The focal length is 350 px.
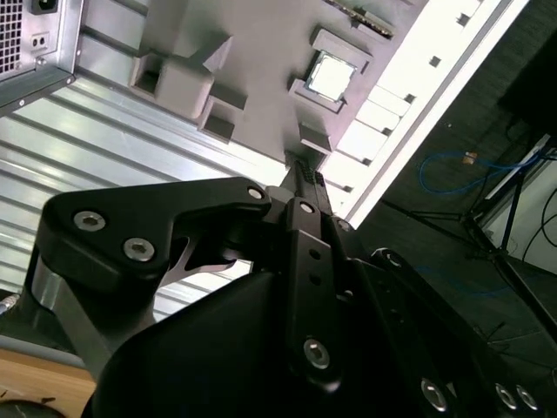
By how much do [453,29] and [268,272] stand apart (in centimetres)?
33.2

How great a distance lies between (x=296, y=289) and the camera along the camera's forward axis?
0.08 meters

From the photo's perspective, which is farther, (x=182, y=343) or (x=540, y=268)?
(x=540, y=268)

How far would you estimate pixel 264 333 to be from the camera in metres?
0.07

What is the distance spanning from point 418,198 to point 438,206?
3.91 inches

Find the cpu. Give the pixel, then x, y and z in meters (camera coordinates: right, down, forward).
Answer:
(332, 77), at (0.051, -0.121, 0.321)

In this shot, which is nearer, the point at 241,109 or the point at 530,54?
the point at 241,109

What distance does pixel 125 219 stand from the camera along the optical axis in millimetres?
79

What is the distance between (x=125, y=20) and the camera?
1.031 feet

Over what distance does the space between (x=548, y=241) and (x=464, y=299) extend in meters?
0.52

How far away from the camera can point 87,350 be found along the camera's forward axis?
69 mm

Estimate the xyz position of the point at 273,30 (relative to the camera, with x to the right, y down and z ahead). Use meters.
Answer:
(-0.004, -0.160, 0.312)

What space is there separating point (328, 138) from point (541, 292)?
73.63 inches

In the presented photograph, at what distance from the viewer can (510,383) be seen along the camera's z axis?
87 mm

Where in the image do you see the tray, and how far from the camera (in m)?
(261, 52), 0.322 m

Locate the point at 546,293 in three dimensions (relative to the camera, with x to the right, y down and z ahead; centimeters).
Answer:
(132.1, 42.3, 167.5)

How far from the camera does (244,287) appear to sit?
0.08 m

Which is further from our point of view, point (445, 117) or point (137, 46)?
point (445, 117)

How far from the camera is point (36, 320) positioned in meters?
0.08
